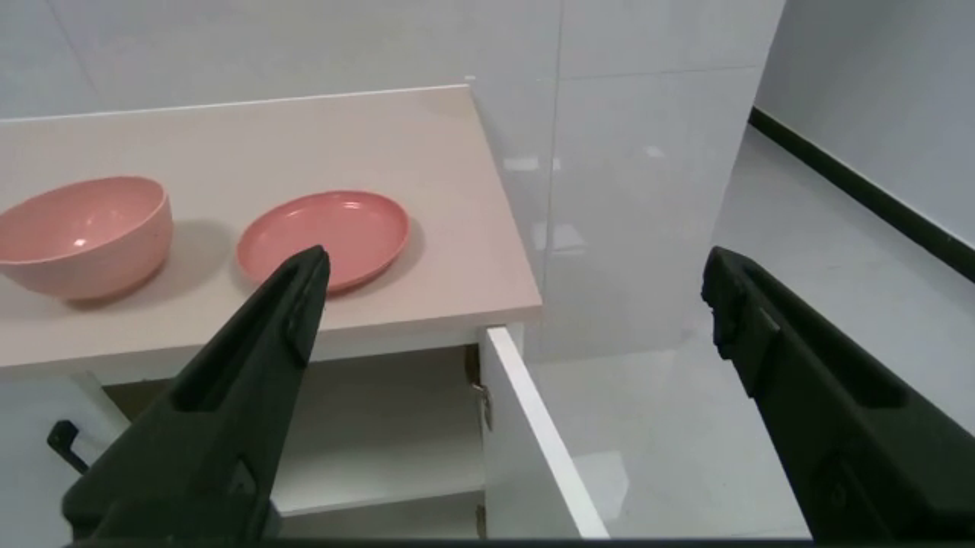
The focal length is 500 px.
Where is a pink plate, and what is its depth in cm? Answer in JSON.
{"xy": [354, 221], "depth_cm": 54.3}
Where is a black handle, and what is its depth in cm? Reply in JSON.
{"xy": [63, 434], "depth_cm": 47.3}
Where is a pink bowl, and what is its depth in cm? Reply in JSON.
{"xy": [99, 264], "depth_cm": 41.5}
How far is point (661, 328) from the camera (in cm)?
143.0
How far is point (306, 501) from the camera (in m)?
0.680
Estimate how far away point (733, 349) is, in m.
0.109
